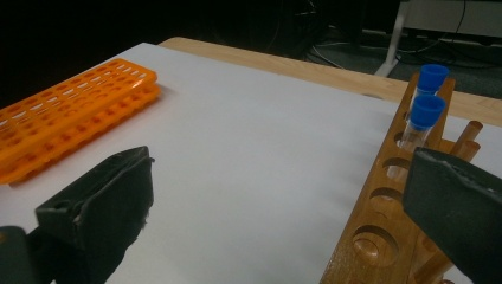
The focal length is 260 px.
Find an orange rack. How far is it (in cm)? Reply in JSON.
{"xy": [49, 123], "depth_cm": 33.3}
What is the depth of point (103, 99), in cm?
36.1
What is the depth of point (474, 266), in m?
0.062
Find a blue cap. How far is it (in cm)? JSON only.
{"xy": [429, 104], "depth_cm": 15.4}
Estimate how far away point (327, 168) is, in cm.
28.5
